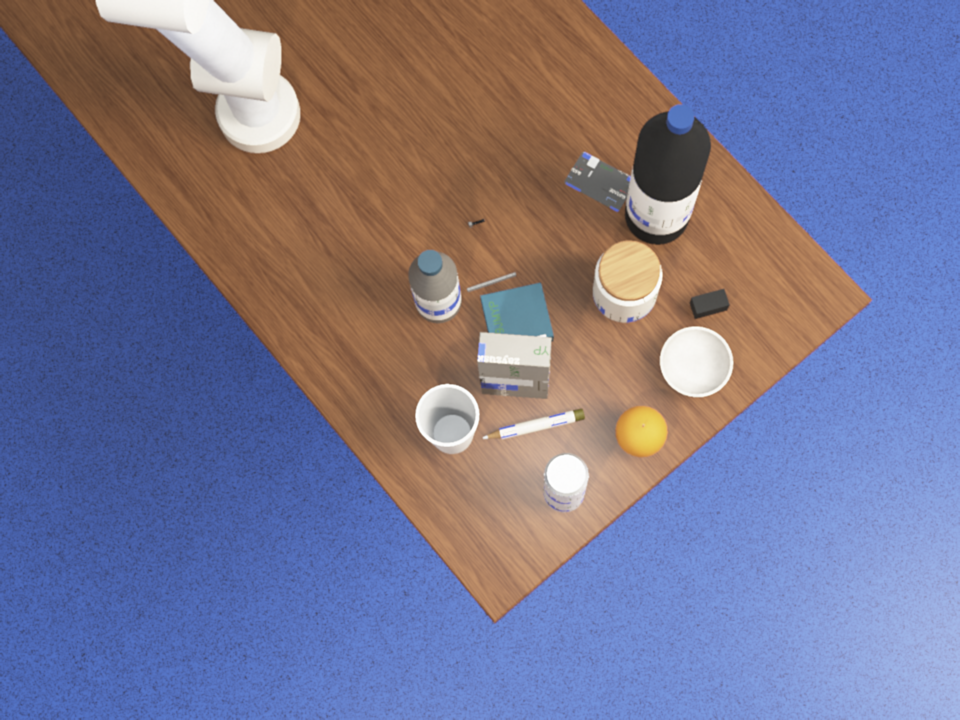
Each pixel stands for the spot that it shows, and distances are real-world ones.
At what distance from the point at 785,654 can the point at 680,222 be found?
1002 millimetres

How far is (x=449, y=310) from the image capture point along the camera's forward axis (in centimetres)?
181.7

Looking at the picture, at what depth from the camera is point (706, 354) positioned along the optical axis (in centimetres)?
182.8

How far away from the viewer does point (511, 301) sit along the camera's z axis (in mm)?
1834

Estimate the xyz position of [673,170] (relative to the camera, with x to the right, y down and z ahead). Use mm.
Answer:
(229, -224, 1641)

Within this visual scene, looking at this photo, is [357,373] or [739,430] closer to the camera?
[357,373]

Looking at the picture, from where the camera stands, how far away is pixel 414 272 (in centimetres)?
173.8

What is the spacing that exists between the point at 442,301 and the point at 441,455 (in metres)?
0.204

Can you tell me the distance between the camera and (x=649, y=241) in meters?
1.867

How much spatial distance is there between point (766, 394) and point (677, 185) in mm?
1003

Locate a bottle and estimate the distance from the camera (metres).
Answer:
[666, 175], 1.648 metres

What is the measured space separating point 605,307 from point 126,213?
4.186ft

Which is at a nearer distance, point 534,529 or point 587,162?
point 534,529

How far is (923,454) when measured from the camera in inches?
100.37

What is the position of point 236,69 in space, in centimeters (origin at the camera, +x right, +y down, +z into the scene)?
(-30.0, -35.8, 171.0)

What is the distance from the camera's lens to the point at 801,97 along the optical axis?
8.996ft

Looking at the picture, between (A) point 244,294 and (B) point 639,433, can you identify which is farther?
(A) point 244,294

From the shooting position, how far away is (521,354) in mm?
1667
